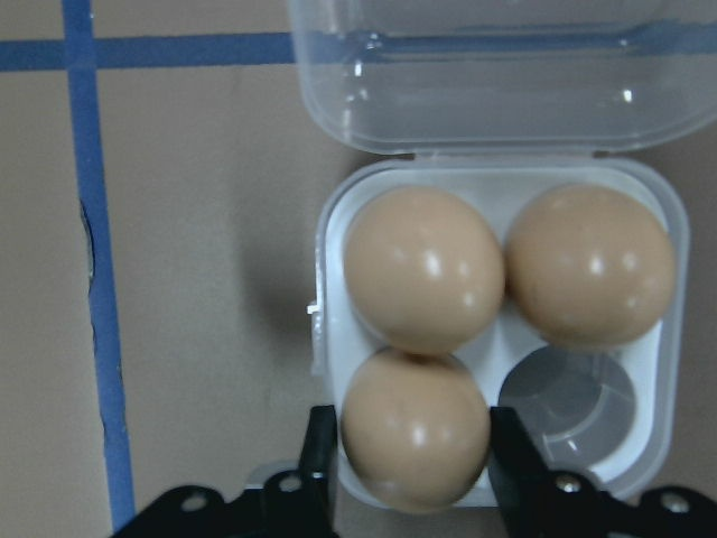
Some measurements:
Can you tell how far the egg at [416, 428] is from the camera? I'd say 127 mm.
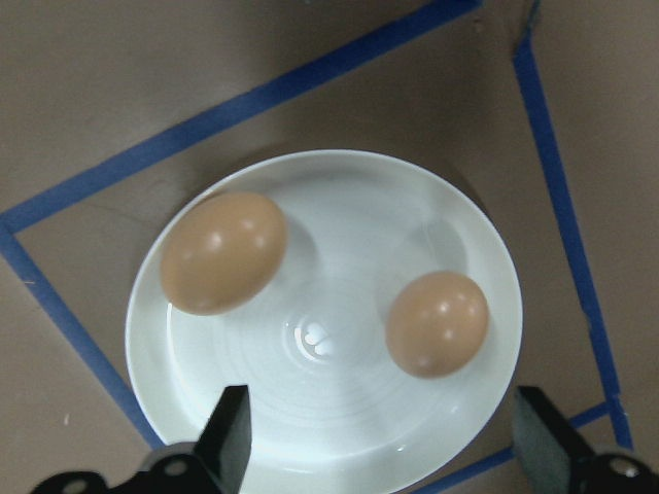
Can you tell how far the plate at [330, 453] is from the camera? I'd say 258 mm.
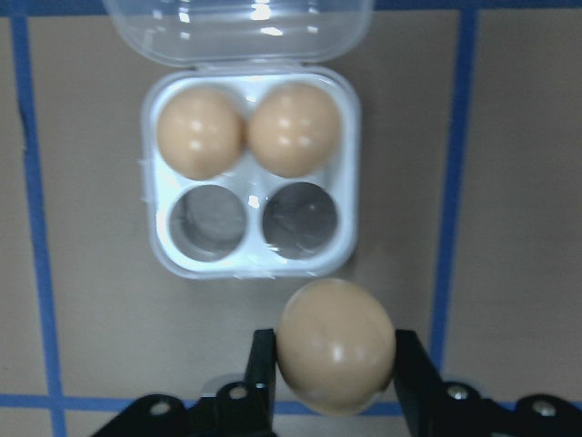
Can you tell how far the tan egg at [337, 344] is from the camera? I'd say 129 mm.
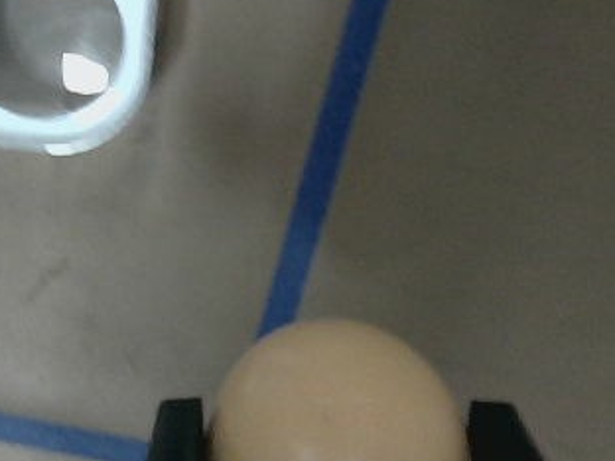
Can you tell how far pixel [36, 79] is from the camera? I'd say 245 mm.
